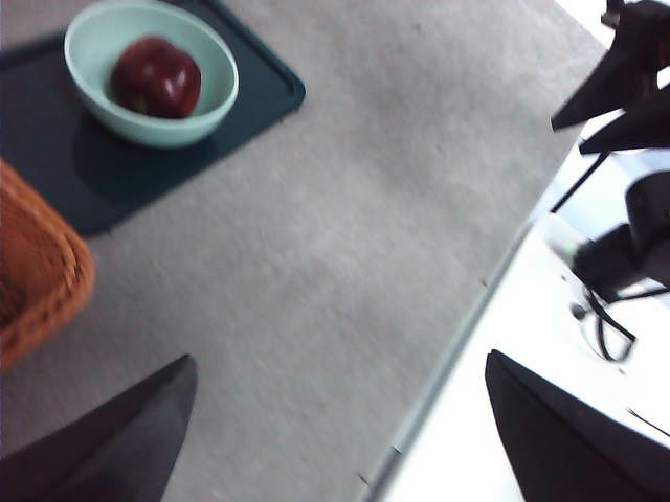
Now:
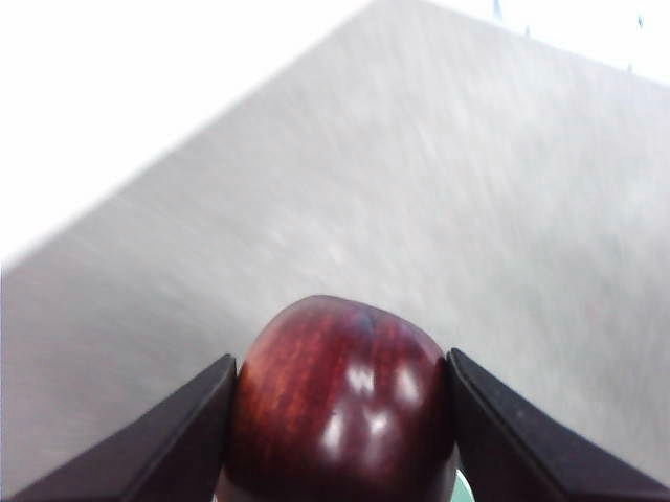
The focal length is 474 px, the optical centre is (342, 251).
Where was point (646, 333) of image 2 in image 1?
[419, 85]
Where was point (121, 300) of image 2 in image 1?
out of view
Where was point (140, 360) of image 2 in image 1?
out of view
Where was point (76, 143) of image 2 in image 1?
out of view
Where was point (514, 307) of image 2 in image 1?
[323, 32]
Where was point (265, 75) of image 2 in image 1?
out of view
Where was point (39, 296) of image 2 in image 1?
out of view
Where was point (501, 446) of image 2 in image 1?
on the gripper
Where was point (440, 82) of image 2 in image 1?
out of view
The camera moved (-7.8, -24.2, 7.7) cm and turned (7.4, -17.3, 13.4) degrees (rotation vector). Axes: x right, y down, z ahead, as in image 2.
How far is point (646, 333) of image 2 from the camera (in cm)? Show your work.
Same point in image 1: (419, 85)
Lens distortion: small
Without the rotation = (419, 85) rotated by (-7.4, 17.3, -13.4) degrees = (533, 109)
Disparity in y = 109 − 333 = -224 px
Pixels from centre = 109 − 251 = -142 px
Depth = (focal length × move down − pixels from centre × move ahead) ÷ disparity = (474 × (-24.2) − (-142) × 7.7) ÷ (-224) = (-11470.8 − (-1093.4)) ÷ (-224) = -10377.4 ÷ (-224) = 46.3 cm
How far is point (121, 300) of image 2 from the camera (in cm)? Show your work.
Same point in image 1: out of view, so can't triangulate
Estimated depth ≈ 47.8 cm
